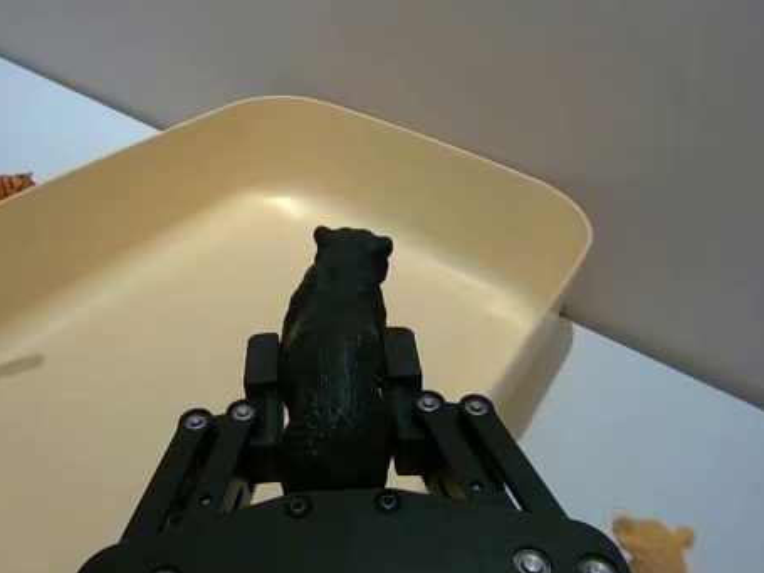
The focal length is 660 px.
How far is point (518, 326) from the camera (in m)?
0.396
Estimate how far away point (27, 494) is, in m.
0.295
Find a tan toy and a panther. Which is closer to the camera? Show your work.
Tan toy: at (654, 550), depth: about 22.3 cm
Panther: at (338, 316), depth: about 16.3 cm
Compare the depths: 16.3 < 22.3
Closer to the camera: panther
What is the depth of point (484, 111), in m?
0.396
